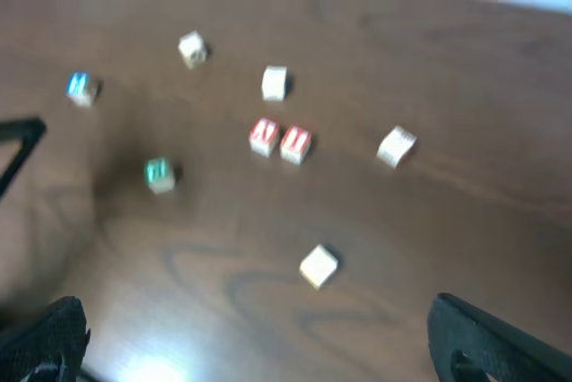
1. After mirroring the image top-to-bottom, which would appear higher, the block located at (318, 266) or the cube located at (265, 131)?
the block
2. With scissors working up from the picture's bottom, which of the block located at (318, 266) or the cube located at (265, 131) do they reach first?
the block
